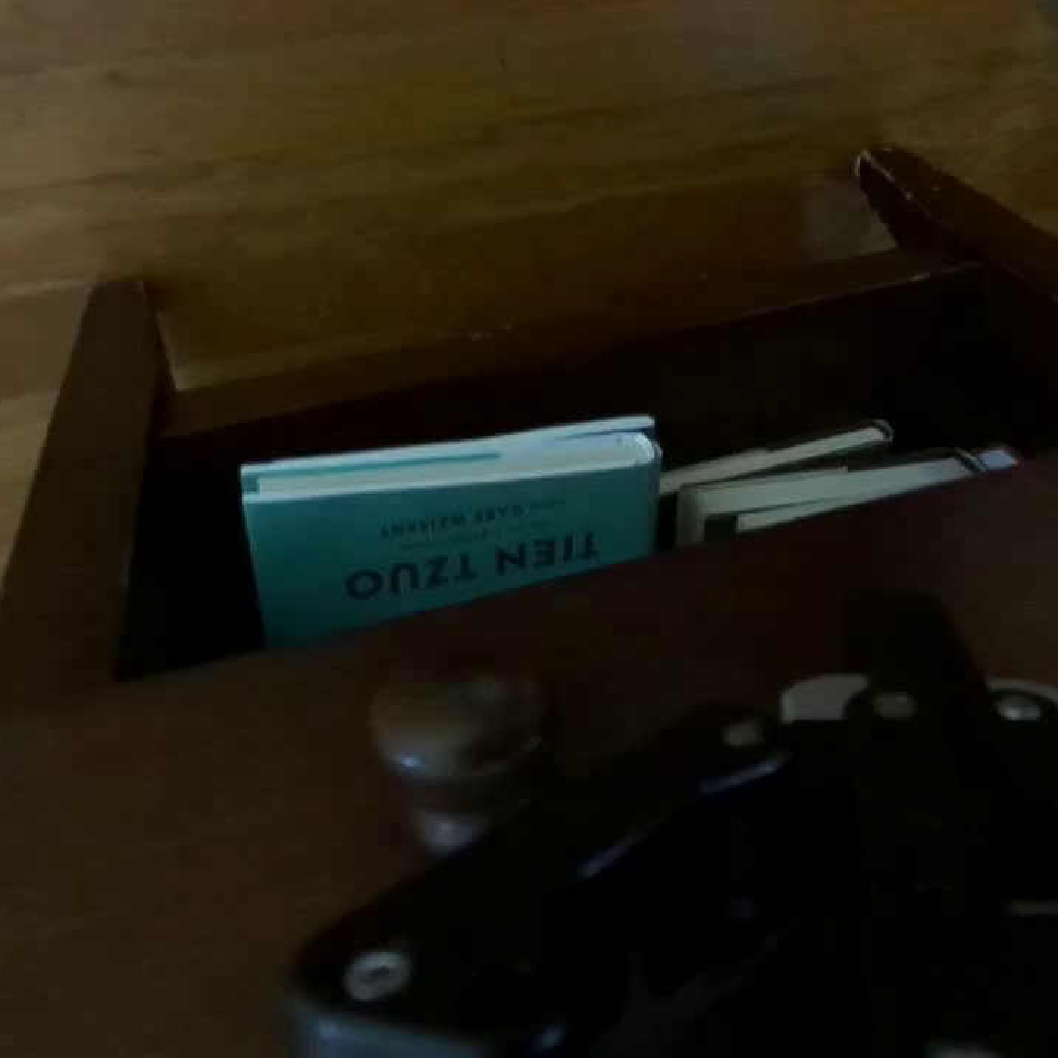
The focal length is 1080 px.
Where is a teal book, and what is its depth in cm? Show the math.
Position in the image: (393, 531)
Opposite edges: (252, 556), (655, 503)
Size in the image = √((655 - 252)² + (556 - 503)²) = 406 px
Physical size ≈ 15.6 cm
Depth = focal length × physical size / size in the image = 1080 × 15.6 / 406 = 41.5 cm
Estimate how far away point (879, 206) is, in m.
0.620
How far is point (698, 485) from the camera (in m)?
0.497
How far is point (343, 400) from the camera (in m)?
0.443
